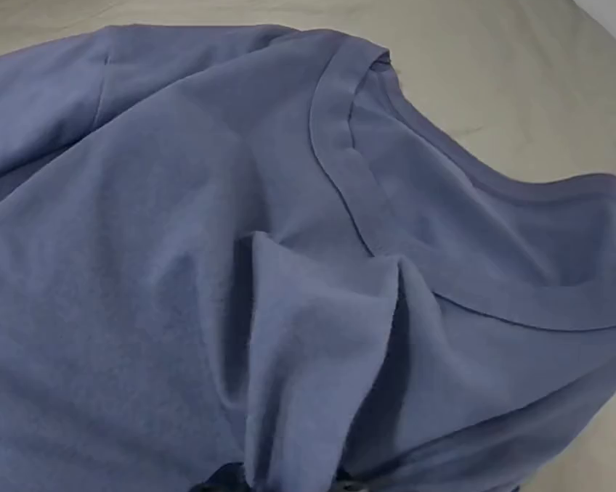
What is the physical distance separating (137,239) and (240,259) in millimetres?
34

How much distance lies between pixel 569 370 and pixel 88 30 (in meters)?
0.275

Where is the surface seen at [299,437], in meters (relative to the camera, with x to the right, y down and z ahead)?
(-0.002, 0.044, 0.089)

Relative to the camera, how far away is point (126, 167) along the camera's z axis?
13.1cm

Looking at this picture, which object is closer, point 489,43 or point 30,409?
point 30,409

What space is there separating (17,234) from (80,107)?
0.182ft

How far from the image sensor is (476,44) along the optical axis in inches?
11.74

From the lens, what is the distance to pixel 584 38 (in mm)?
494

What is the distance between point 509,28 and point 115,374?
17.52 inches

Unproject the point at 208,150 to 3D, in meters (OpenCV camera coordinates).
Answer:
(-0.035, -0.035, 0.144)

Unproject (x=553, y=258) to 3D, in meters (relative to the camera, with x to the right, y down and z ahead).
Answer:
(0.121, 0.003, 0.182)

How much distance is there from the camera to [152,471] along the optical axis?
0.100 m

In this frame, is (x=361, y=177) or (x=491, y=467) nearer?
(x=491, y=467)

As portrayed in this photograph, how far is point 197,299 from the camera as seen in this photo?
0.119m

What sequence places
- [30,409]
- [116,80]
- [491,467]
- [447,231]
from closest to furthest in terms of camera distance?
1. [30,409]
2. [491,467]
3. [116,80]
4. [447,231]

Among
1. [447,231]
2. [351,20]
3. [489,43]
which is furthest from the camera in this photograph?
[489,43]

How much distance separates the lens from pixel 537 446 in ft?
0.406

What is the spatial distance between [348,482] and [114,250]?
0.317ft

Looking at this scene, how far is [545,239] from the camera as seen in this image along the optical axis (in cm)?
18.8

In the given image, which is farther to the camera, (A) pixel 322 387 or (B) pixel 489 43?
(B) pixel 489 43

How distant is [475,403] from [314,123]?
133 mm

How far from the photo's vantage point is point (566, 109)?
0.983 ft

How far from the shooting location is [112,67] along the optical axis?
0.499ft
